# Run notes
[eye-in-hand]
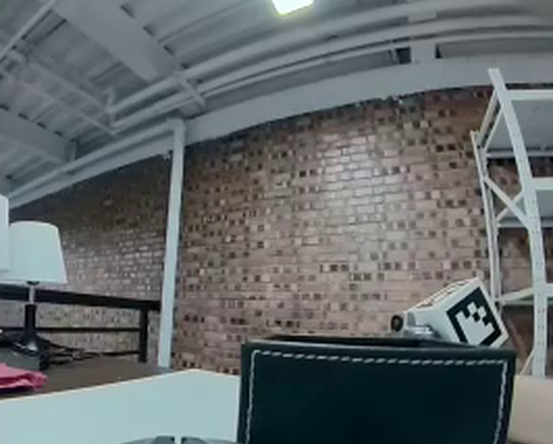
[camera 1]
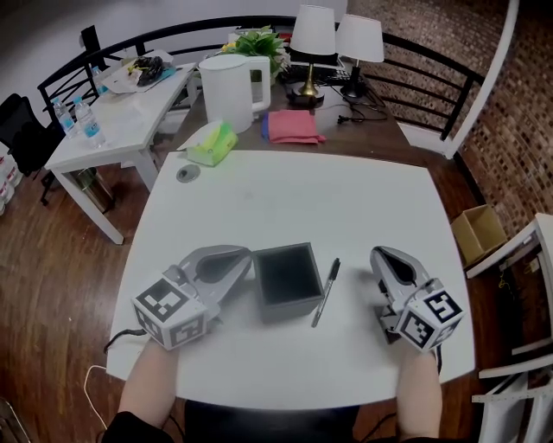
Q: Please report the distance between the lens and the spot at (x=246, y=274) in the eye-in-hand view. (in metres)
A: The spot at (x=246, y=274) in the eye-in-hand view has a depth from the camera of 2.16 meters.
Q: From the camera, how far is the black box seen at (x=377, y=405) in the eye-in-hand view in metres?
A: From the look of it, the black box seen at (x=377, y=405) in the eye-in-hand view is 0.15 meters from the camera.
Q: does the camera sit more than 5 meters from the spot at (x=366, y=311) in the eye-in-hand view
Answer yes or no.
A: No.
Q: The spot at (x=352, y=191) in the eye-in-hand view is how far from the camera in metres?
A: Measured from the camera, the spot at (x=352, y=191) in the eye-in-hand view is 2.09 meters away.
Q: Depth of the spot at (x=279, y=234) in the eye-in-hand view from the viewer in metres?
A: From the lens, the spot at (x=279, y=234) in the eye-in-hand view is about 2.17 meters away.
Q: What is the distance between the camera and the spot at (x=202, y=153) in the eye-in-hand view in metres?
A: From the lens, the spot at (x=202, y=153) in the eye-in-hand view is about 2.68 meters away.
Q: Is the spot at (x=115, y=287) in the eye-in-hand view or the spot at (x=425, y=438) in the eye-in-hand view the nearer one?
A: Measured from the camera, the closer of the spot at (x=115, y=287) in the eye-in-hand view and the spot at (x=425, y=438) in the eye-in-hand view is the spot at (x=425, y=438) in the eye-in-hand view.
